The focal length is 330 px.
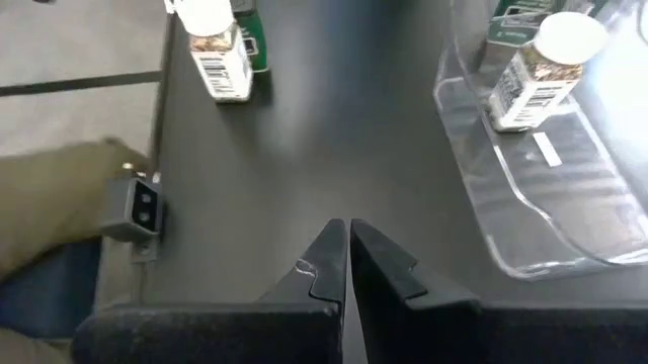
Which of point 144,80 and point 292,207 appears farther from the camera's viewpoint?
point 144,80

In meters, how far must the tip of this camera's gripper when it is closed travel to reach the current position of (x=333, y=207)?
0.20

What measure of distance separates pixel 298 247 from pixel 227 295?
73mm

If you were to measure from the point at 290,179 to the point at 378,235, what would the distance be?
0.24 meters

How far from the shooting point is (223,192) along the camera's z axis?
1.068ft

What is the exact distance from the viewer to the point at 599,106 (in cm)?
35.2

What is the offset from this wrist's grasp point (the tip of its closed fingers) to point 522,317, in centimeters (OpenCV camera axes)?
(1.1, -0.4, -7.5)

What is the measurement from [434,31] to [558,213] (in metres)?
0.26

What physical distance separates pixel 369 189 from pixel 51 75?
1.80 meters

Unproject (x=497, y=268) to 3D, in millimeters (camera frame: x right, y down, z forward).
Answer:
(150, 76, 279)

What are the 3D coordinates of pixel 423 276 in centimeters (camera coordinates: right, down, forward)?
(2.1, 2.0, 6.7)

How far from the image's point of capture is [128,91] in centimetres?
141.3

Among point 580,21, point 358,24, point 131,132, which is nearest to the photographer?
point 580,21

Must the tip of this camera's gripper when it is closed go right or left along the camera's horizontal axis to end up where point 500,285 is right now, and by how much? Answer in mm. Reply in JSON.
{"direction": "right", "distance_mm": 138}

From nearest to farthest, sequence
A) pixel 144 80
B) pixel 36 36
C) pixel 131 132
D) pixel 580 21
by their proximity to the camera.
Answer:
pixel 580 21, pixel 131 132, pixel 144 80, pixel 36 36

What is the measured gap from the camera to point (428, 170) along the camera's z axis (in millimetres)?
326

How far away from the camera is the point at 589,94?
359 mm

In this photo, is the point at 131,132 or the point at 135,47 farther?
the point at 135,47

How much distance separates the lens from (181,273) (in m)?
0.29

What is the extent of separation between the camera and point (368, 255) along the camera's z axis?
0.260 ft

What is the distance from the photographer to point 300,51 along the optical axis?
41.3cm

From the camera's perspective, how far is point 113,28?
1612 mm

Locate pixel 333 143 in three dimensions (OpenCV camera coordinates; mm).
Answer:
(12, -38, 347)

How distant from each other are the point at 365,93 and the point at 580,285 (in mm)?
271

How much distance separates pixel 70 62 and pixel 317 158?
1739mm

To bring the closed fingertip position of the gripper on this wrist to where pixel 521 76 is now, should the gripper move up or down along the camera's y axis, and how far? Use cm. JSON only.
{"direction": "up", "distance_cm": 10.8}

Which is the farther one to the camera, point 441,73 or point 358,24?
point 358,24
